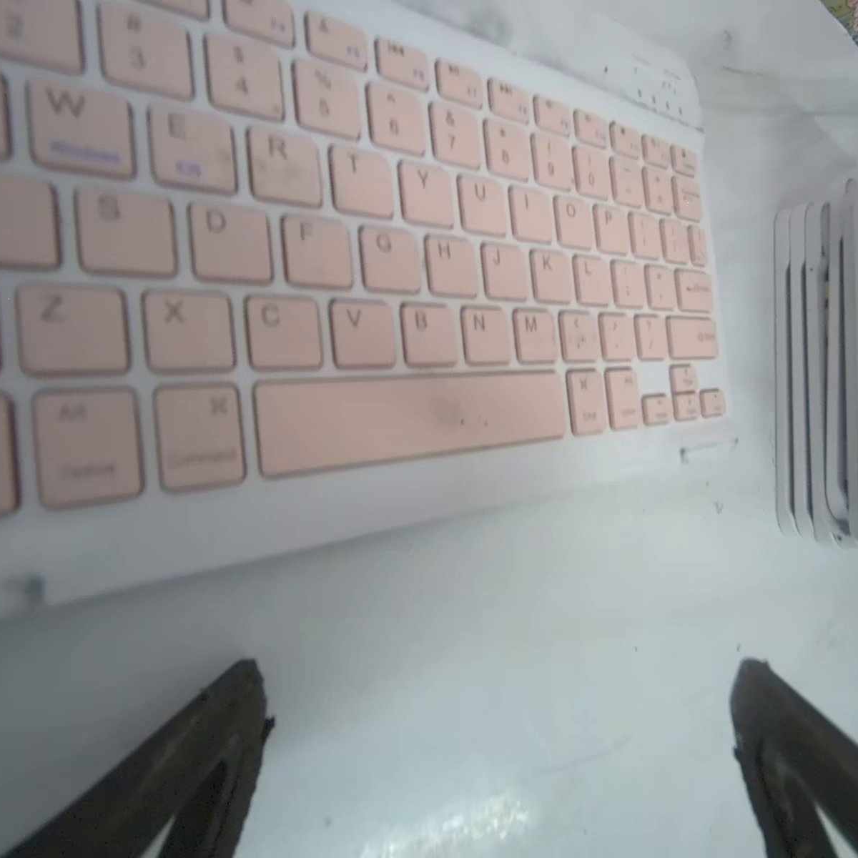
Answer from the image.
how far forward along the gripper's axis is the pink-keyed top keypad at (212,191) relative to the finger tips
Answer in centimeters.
4.7 cm.
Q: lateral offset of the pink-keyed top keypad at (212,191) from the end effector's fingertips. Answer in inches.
Left by 2.4 in.
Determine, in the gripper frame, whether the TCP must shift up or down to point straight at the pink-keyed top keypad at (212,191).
Up.
